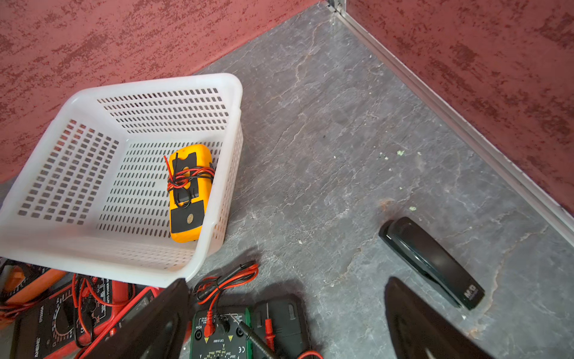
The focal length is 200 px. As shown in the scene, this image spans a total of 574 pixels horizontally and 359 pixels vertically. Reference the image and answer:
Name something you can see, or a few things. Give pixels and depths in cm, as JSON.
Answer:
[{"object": "black stapler", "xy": [431, 261], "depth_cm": 21.1}]

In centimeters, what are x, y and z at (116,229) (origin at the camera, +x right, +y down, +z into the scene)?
(-29.8, 8.9, 35.8)

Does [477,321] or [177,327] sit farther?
[477,321]

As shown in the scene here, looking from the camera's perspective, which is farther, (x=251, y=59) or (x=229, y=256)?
(x=251, y=59)

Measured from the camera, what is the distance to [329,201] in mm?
301

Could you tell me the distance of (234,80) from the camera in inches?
11.17

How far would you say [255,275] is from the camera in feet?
0.89

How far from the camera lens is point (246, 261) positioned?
0.30 m

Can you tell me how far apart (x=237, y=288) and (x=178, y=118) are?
10.83 inches

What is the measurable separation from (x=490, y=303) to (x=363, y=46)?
413 mm

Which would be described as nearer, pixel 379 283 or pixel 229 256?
pixel 379 283

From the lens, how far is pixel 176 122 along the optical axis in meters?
0.35

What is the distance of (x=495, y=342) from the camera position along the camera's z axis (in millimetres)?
209

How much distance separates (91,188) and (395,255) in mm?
511

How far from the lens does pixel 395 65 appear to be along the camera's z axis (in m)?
0.42

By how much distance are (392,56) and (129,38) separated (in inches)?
21.48

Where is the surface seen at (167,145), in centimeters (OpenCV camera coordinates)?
(-23.3, -5.7, 40.4)

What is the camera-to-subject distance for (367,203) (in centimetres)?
28.8
